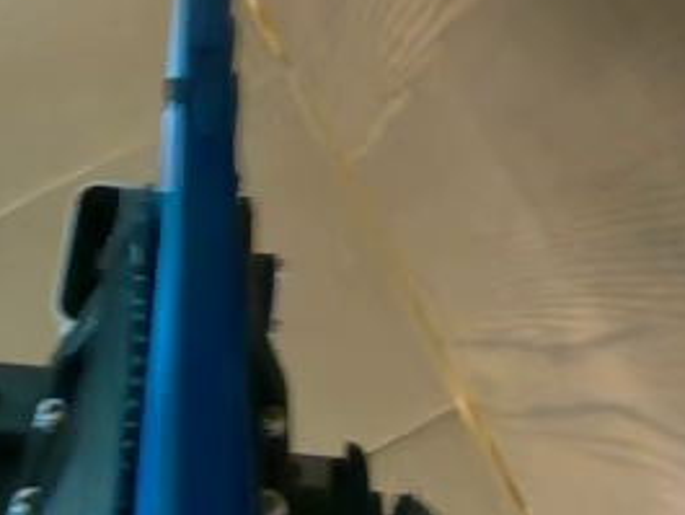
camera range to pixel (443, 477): 84 cm.
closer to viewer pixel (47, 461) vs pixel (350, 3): Pixel (47, 461).
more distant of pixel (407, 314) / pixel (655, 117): Pixel (407, 314).
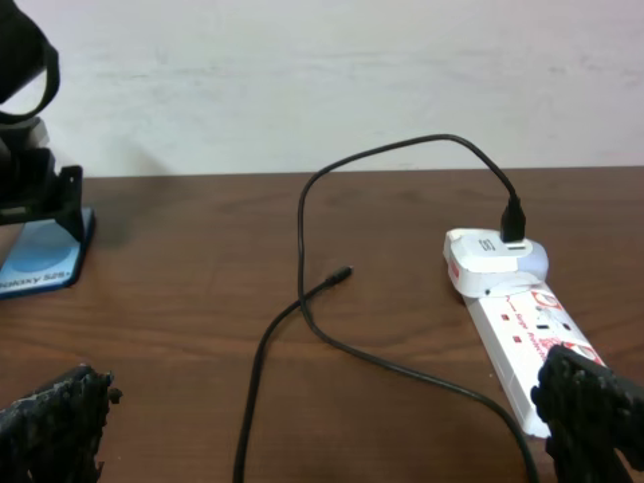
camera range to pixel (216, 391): 30 cm.
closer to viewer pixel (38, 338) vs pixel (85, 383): Pixel (85, 383).
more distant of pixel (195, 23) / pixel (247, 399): Pixel (195, 23).
